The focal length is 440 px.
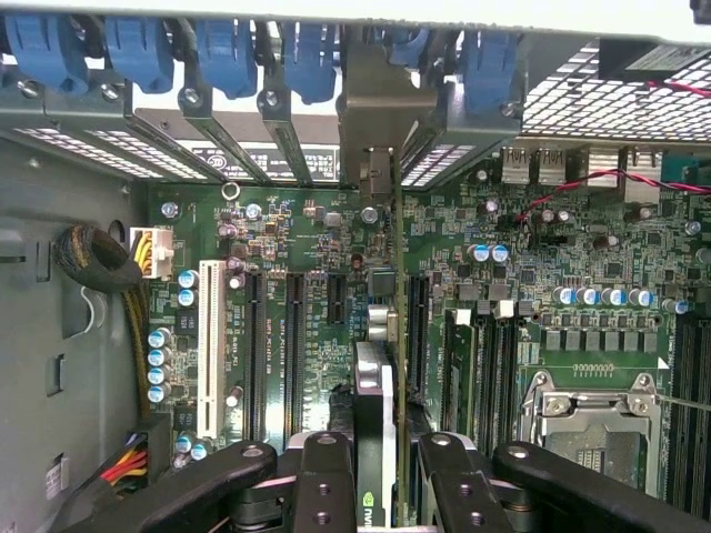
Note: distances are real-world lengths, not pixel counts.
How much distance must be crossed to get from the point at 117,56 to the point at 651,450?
0.948ft

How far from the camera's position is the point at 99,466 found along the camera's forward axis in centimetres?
19.1

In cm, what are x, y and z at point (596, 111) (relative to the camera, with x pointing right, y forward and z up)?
(8.7, 15.6, 5.8)

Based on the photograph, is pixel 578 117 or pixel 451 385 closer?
pixel 578 117

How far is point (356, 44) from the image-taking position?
4.24 inches

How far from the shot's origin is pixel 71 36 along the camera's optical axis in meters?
0.101

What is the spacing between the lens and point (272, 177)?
20.7cm

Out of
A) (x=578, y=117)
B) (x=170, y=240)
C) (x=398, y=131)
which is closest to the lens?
(x=398, y=131)

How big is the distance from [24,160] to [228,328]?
112 millimetres

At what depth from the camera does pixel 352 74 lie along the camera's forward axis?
11.0cm

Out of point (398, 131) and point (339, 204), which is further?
point (339, 204)

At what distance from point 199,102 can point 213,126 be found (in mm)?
11

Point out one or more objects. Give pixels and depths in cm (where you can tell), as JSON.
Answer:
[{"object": "socket", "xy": [589, 426], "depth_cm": 22.7}, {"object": "gpu", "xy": [377, 389]}, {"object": "slot opening among blue latches", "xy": [384, 183]}]

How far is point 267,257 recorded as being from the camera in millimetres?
222

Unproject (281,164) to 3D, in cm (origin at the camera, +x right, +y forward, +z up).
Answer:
(-3.0, 18.3, 4.5)

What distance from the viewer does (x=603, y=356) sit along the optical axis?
0.750 ft

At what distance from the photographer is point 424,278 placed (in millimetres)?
221

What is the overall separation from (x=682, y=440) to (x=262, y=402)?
0.736 feet
